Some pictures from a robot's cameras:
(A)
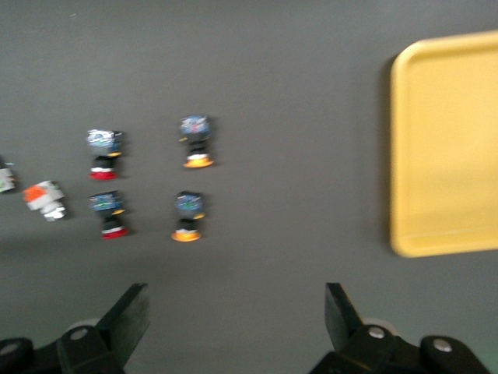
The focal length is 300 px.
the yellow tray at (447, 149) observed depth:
0.477 m.
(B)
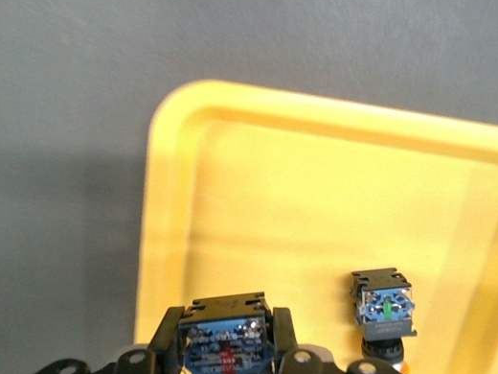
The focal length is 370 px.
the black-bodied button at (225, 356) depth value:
0.138 m.
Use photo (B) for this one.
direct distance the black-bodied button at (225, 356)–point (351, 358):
0.188 m.
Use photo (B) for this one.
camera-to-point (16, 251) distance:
0.268 m.
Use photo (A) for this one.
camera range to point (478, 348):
0.575 m.
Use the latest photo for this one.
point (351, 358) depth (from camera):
0.286 m.
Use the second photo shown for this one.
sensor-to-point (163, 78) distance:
0.238 m.
